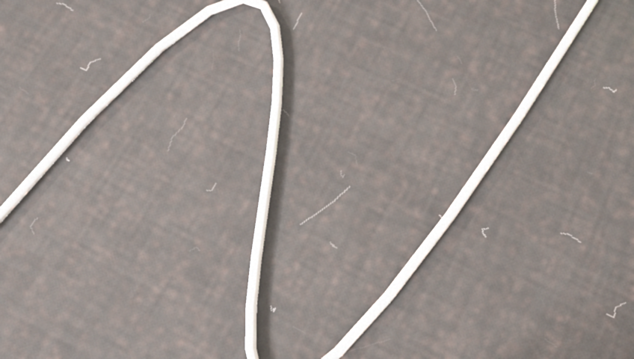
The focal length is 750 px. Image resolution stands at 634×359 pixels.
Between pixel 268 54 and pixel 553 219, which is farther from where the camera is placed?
pixel 268 54

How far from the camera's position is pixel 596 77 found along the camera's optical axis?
1.150 feet

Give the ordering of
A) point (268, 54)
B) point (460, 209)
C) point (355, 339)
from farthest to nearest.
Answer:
point (268, 54) > point (460, 209) > point (355, 339)

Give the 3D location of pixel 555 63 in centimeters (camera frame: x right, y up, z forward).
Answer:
(11.1, 5.4, 34.8)

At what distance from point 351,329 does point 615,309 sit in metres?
0.111

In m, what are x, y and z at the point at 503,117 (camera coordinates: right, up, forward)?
(0.085, 0.028, 0.343)

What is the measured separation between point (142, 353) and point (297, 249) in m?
0.076

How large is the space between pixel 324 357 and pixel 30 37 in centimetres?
20.2

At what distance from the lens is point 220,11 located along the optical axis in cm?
35.8

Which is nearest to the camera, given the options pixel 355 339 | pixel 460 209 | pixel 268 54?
pixel 355 339

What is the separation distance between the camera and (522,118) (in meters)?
0.339

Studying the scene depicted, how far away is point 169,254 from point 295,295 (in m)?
0.056

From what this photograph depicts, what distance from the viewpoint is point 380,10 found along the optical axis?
36.2cm

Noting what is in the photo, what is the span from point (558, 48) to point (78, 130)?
223mm

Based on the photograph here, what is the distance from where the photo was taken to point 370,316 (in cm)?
30.5

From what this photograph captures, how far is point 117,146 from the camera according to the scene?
1.097 feet

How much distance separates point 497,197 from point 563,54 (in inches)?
3.10

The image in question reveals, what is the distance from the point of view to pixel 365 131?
339 millimetres

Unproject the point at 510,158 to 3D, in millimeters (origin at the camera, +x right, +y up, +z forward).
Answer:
(86, 10, 336)

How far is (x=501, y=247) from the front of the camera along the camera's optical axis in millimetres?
321

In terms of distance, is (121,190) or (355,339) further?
(121,190)

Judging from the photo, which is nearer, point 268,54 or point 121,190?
point 121,190

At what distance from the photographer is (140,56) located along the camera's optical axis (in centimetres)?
35.1
